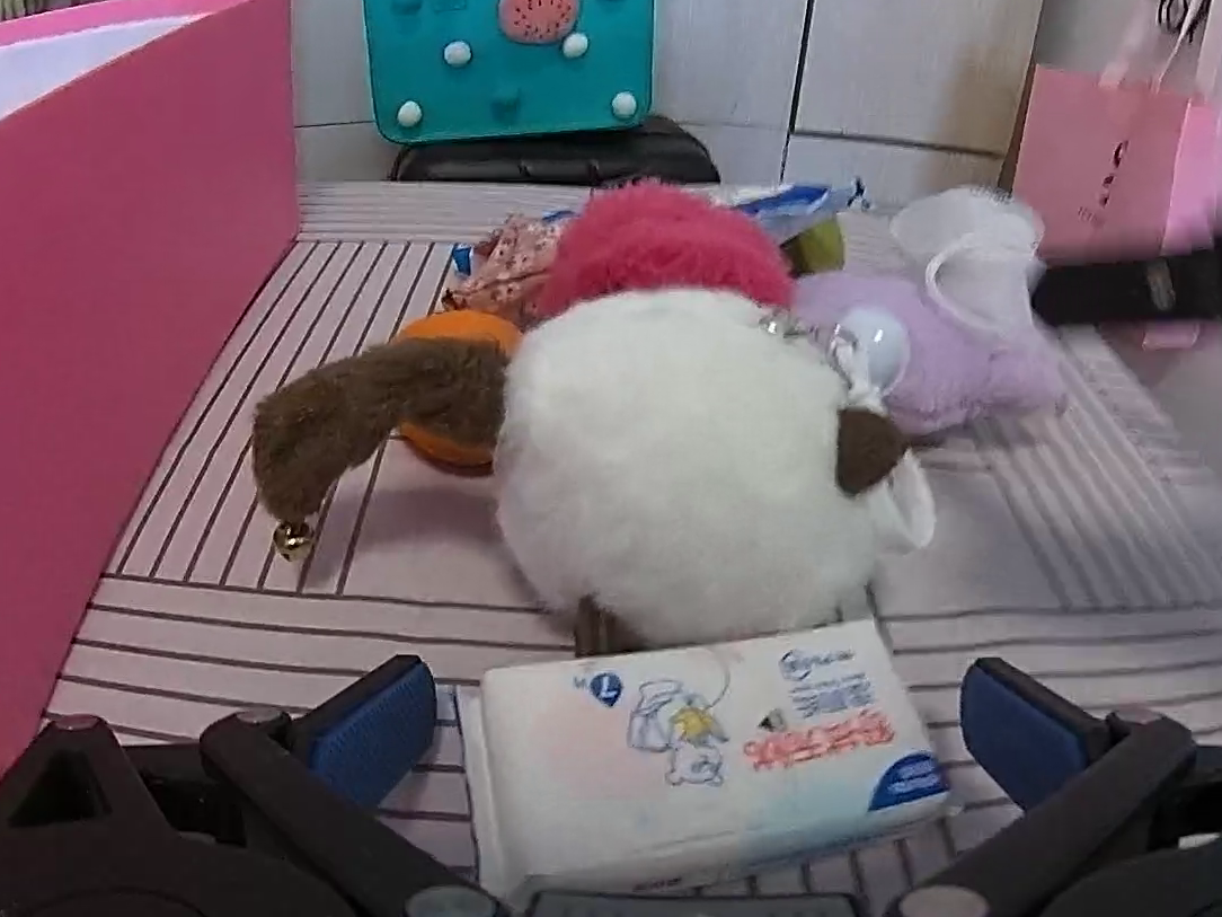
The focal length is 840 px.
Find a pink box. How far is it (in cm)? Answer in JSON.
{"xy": [38, 218], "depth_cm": 12.9}
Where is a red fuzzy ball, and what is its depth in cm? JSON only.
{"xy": [632, 239], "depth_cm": 18.4}
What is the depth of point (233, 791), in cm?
7.7
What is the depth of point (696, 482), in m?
0.145
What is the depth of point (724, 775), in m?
0.134
